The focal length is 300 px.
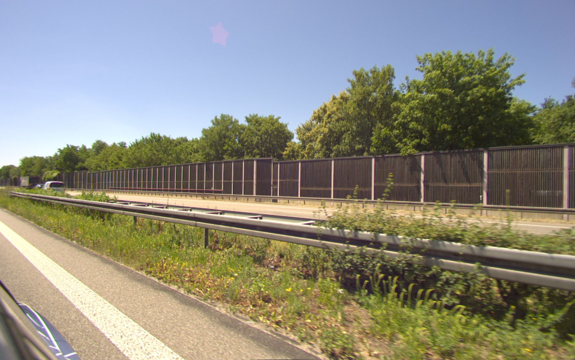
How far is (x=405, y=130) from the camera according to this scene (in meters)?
24.9

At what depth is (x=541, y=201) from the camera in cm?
1805

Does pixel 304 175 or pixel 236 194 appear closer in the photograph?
pixel 304 175

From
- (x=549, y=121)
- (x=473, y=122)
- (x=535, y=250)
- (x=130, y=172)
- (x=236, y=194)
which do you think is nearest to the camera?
(x=535, y=250)

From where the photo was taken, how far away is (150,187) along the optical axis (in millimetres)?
51580

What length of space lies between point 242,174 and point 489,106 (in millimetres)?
24594

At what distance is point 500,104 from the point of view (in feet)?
69.6

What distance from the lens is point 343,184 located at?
89.1 ft

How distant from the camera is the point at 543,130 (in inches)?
976

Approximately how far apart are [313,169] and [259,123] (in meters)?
15.1

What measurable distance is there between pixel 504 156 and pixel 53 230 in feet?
77.8

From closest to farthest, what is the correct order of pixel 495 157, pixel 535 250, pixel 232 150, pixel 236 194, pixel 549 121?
1. pixel 535 250
2. pixel 495 157
3. pixel 549 121
4. pixel 236 194
5. pixel 232 150

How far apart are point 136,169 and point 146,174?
14.6 ft

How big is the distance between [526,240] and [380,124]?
2391cm

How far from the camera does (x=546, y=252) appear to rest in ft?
8.27

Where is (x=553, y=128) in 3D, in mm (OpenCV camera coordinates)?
(21811, -3951, 24113)

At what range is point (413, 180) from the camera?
23.1 meters

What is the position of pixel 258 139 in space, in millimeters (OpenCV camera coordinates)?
(-3271, -5148, 39680)

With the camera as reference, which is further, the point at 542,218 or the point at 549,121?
the point at 549,121

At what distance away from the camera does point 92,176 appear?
75.3 meters

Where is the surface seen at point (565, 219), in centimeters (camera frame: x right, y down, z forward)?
(1611, 223, 1703)

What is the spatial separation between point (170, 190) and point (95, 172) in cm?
4083

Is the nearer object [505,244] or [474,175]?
[505,244]
